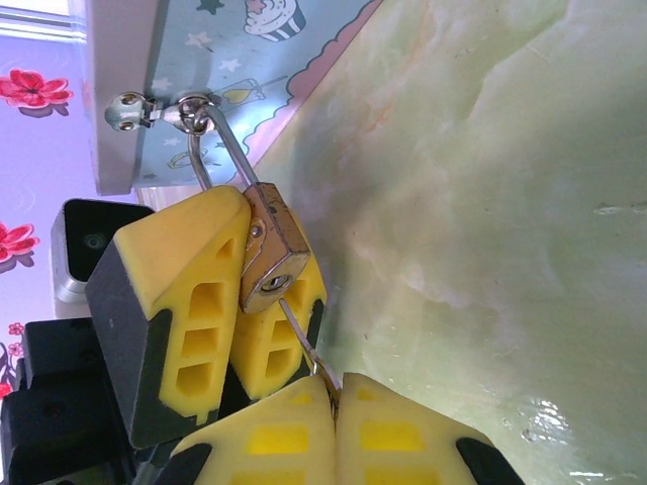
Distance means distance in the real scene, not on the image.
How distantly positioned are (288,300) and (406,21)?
3.51 inches

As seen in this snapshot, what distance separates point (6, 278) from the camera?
63.0cm

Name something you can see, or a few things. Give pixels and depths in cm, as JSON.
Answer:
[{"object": "padlock", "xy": [272, 258], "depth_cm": 10.2}, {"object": "key", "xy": [299, 338], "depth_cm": 12.9}]

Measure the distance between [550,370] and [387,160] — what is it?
70mm

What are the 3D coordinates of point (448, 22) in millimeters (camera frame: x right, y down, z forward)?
(30, -53, 94)

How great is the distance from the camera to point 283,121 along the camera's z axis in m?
0.169

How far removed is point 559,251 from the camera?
0.079 metres

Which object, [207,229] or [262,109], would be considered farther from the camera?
[262,109]

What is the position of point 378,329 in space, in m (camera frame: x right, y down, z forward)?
(0.018, 0.030, 0.134)

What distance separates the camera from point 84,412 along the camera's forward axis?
122 millimetres

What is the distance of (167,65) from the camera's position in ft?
0.364

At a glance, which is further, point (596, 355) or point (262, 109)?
point (262, 109)

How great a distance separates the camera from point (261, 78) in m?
0.131

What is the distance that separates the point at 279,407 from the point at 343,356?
3.31 inches

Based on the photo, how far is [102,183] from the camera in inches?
6.95

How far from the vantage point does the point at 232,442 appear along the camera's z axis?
64 millimetres

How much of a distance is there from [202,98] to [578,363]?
0.127 metres

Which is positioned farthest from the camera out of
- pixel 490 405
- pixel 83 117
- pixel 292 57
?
pixel 83 117
